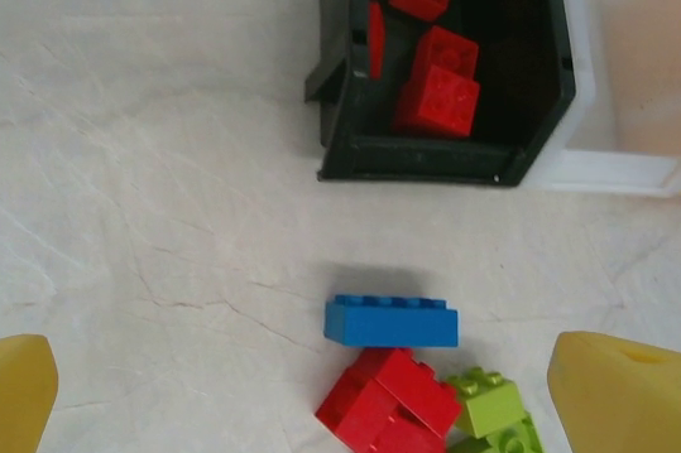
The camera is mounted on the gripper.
Question: Looking at the gripper, is the green lego at (511,449) off to its left or its right?
Answer: right

Question: Which side would I find the blue lego at (382,322) on relative to my fingers, left or right?
Answer: right

Question: How far forward, along the gripper's axis, is the small lime green brick at (490,401) from the tips of the jaws? Report lengths in centimetres. Round it. Leave out the unit.
Answer: 11

Question: Relative to the gripper, how far over to the left or right is the small lime green brick at (490,401)? Report lengths in centimetres. Round it. Leave out the unit. Positive means right.
Answer: +10

Question: how far is the green lego at (511,449) in front of gripper along the direction its pointing
Report lengths in centimetres. Round it. Leave out the unit.
Answer: 11

Question: State the up/down offset of the green lego at (511,449) from the gripper's pointing line in the end effector's frame. Report lengths in centimetres. Round it. Leave out the unit. Use signs: + is up.
Answer: -19

Question: For the gripper to line up with the small lime green brick at (490,401), what vertical move in the gripper's own frame is needed? Report lengths in centimetres. Round it. Leave out the unit. Use signs: + is up.
Answer: -15

